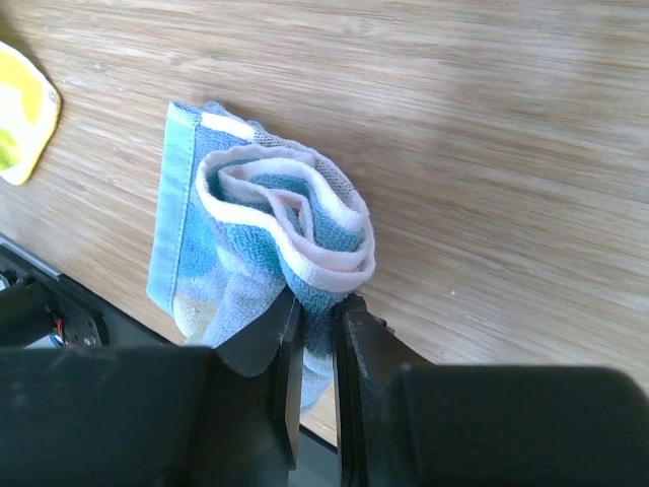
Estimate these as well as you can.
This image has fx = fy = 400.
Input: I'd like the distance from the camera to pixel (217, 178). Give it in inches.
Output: I'd say 5.5 in.
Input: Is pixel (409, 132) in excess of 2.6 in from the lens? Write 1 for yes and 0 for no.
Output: 1
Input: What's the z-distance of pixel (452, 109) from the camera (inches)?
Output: Close to 5.2 in.
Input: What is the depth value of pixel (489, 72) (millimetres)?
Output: 122 mm from the camera.
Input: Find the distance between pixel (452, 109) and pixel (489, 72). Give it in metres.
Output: About 0.015 m, straight-line.
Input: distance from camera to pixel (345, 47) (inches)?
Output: Looks like 5.7 in.
